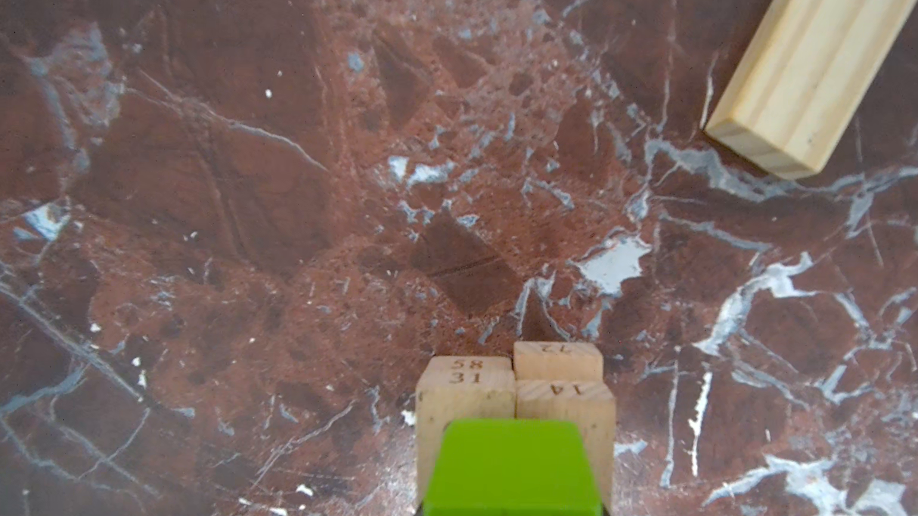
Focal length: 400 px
If a vertical line through the gripper splits the frame and I delete the piece holding the loose tan bar located at (822, 47), is it the left or right piece that gets deleted? -> right
Someone sees this photo reflected in a mirror. Which half, right or left, should they look at to find the loose tan bar located at (822, 47)? -> left
